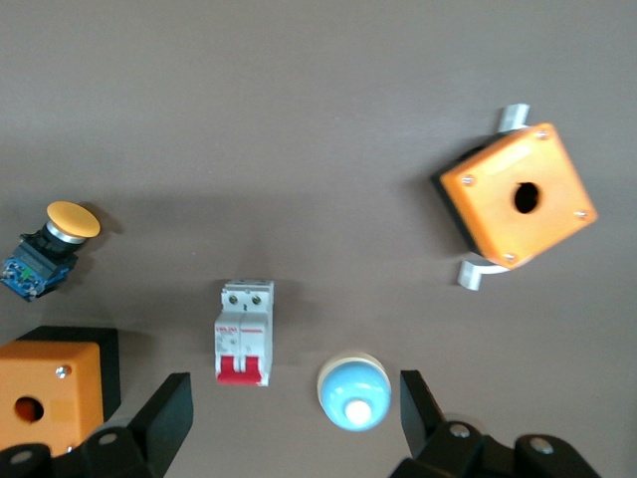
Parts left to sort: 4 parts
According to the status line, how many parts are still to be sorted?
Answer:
4 parts
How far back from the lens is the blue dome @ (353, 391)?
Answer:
About 0.311 m.
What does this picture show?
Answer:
Several electrical parts, including two orange and black boxes, a white breaker, a blue dome and a push button, lie on a grey surface with black gripper fingers at the bottom edge.
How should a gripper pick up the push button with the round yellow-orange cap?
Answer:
Grip it gently by its dark body, avoiding the exposed blue part at the end.
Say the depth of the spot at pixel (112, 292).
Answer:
I'd estimate 0.331 m.
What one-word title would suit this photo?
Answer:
Components
